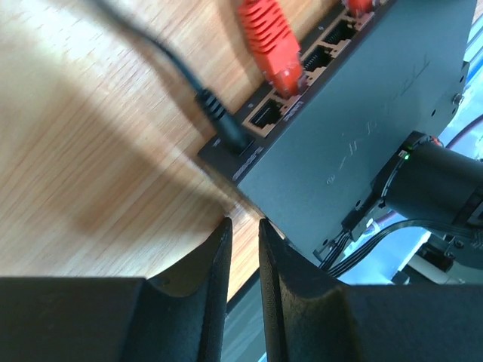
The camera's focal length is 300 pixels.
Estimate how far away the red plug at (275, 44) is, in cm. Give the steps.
True size ≈ 1.5 cm
Edge pixels: (254, 54), (294, 36)
Size in the image = √((294 - 254)² + (54 - 36)²) = 44 px
Depth = focal length · true size / size in the image = 300 · 1.5 / 44 = 10.2 cm
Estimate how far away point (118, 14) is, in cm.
7.3
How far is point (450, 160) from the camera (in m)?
0.201
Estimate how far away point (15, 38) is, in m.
0.063
